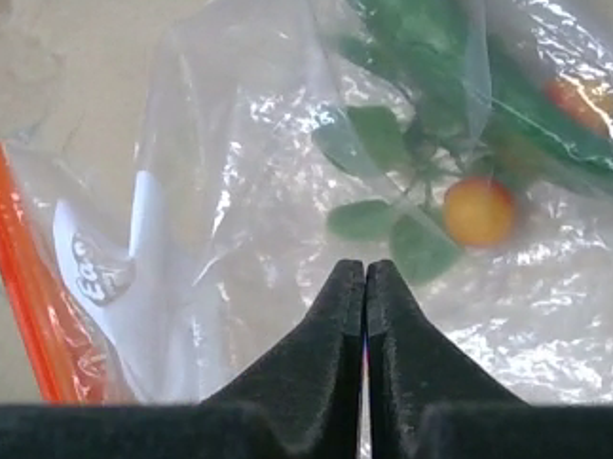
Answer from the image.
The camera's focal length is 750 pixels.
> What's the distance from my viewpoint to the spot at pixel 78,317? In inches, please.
approx. 9.0 inches
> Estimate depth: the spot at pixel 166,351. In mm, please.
approx. 234 millimeters
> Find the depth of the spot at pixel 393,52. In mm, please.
approx. 239 millimeters
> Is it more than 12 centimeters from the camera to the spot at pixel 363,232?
yes
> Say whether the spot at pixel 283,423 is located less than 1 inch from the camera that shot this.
no
